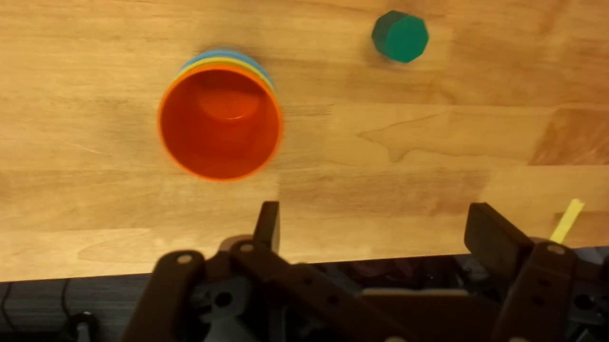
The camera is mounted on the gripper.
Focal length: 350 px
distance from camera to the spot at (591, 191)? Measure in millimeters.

482 millimeters

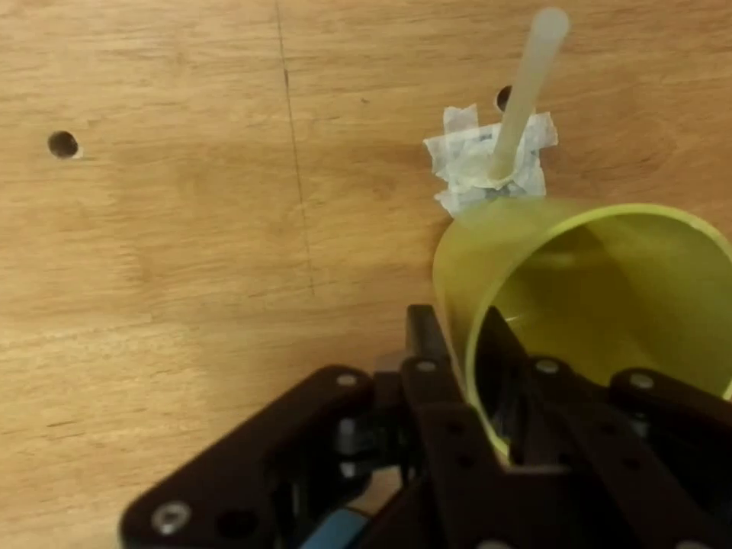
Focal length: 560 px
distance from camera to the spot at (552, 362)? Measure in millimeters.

131 millimeters

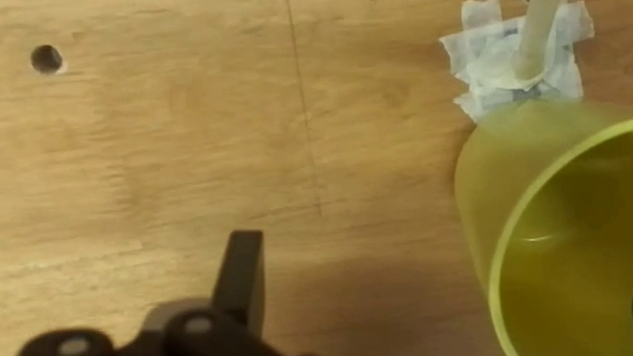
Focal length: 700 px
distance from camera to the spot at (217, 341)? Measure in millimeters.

111 millimeters

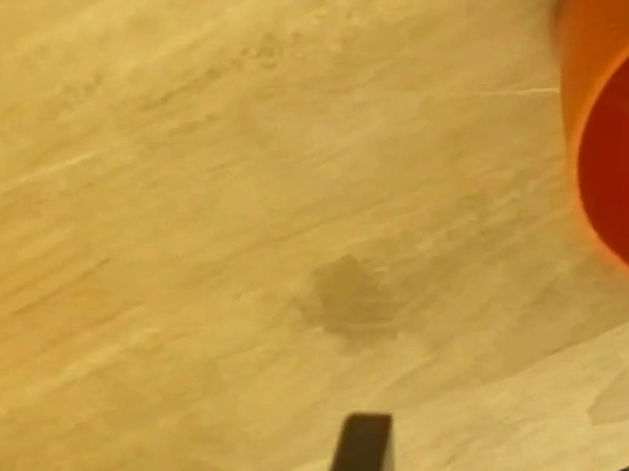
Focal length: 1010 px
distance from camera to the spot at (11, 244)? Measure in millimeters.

345 millimeters

